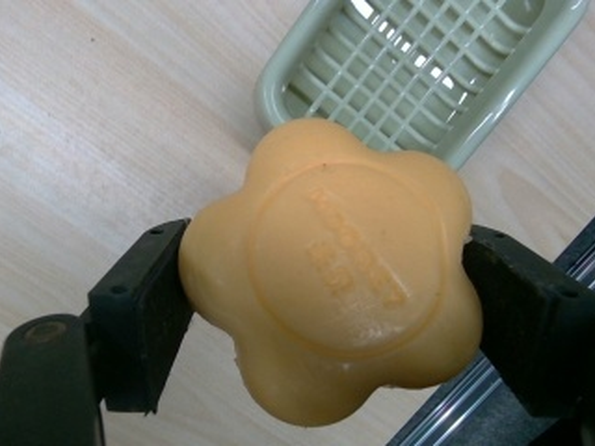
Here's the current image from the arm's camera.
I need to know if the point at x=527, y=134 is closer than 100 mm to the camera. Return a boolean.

False

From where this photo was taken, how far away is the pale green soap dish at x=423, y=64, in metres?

0.181

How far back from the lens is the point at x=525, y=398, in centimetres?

7.3

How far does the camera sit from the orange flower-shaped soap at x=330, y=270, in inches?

2.8

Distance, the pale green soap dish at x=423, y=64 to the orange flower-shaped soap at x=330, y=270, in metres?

0.145

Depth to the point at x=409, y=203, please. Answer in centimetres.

7.6

